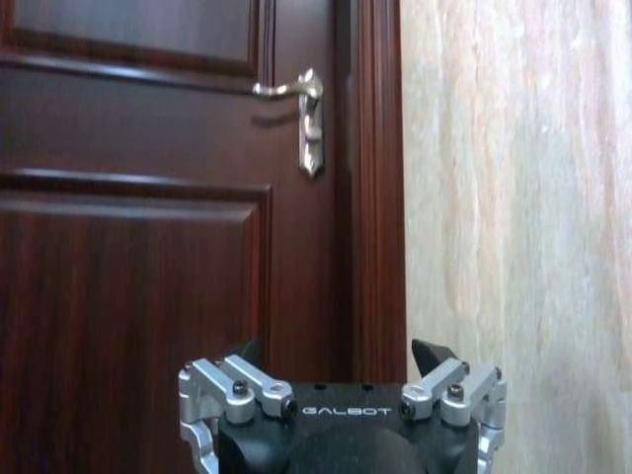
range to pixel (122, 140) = 507 mm
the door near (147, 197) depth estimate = 509 mm
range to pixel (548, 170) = 560 mm
